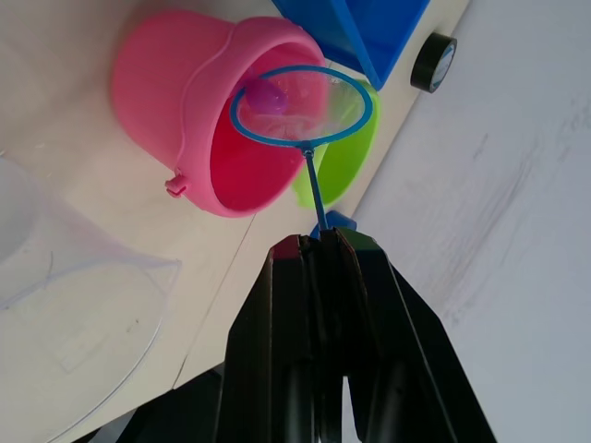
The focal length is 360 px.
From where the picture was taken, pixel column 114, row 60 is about 0.198 m away.
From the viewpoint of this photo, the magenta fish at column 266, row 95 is 0.171 m away.
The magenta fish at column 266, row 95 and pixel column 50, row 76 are 0.110 m apart.
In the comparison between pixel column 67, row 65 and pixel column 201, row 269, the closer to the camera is pixel column 67, row 65.
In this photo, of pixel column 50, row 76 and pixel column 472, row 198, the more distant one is pixel column 472, row 198.
